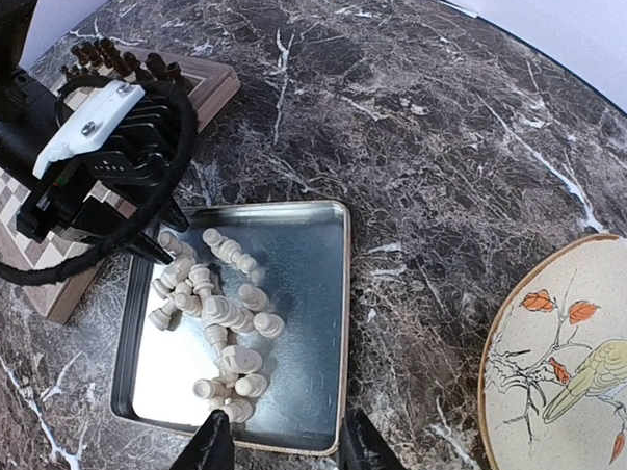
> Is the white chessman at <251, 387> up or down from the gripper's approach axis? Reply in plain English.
In the tool frame, the vertical direction toward the white chessman at <251, 387> is down.
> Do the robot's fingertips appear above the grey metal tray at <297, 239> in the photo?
Nope.
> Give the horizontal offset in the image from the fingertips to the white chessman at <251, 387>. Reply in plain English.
Roughly 21 mm to the left for the white chessman at <251, 387>.
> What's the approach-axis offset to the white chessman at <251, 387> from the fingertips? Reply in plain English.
82 mm ahead.
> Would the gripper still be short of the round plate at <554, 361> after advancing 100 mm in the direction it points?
Nope.
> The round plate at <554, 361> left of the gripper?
Nope.
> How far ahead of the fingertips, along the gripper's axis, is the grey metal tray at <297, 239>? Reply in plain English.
The grey metal tray at <297, 239>: 169 mm.
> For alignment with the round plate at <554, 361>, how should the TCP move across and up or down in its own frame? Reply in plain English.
Aligning the claw with the round plate at <554, 361> in gripper coordinates takes 171 mm to the right and 54 mm down.
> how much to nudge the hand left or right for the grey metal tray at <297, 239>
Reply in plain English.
It's 8 mm to the right.
